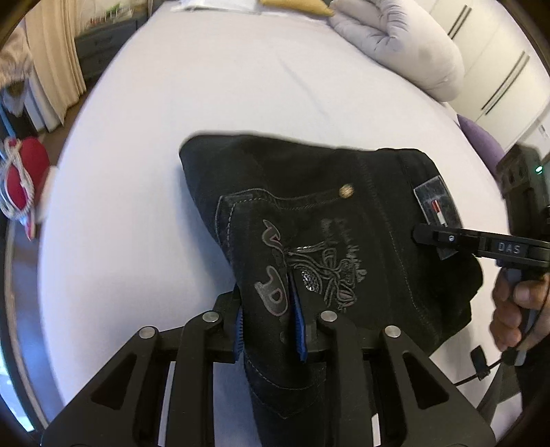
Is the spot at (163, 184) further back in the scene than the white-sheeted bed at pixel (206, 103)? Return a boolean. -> false
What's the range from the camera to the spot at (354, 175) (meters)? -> about 0.183 meters
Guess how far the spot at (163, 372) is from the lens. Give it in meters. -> about 0.060 meters
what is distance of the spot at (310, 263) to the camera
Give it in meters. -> about 0.137 meters
